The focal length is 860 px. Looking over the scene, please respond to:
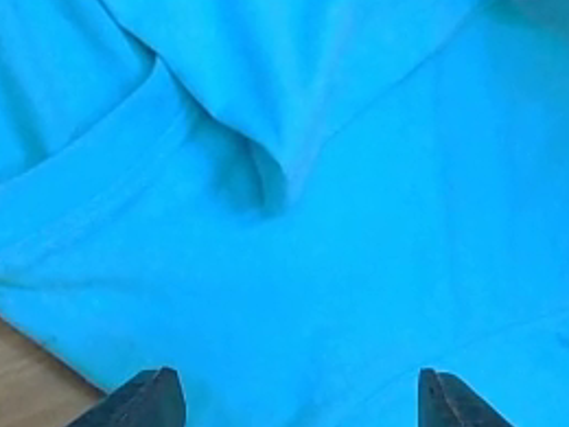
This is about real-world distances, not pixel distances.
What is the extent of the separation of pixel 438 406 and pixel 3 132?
17.4cm

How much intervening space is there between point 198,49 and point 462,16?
11.2cm

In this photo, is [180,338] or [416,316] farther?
[416,316]

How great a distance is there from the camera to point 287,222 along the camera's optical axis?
0.924 ft

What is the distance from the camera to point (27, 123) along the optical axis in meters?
0.254

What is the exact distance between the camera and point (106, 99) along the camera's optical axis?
26.5 centimetres

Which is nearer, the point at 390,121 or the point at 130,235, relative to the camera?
the point at 130,235

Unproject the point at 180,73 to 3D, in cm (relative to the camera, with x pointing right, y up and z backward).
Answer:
(-3.1, 4.2, -27.0)

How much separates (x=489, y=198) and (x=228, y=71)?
0.366 feet

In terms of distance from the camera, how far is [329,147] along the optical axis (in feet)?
0.965

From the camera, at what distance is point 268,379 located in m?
0.262

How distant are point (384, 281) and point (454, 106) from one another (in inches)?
2.98

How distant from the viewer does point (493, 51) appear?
33.7 cm

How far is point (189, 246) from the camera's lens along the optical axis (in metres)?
0.264

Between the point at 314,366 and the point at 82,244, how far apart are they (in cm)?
8.1

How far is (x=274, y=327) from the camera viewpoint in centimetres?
26.9

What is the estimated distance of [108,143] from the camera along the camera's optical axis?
26.0cm

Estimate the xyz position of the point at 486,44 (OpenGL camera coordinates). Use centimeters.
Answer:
(7.9, 6.5, -33.6)

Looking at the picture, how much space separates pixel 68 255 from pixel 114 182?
2.7 centimetres

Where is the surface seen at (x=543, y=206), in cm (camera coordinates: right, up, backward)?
(10.1, 0.2, -33.1)
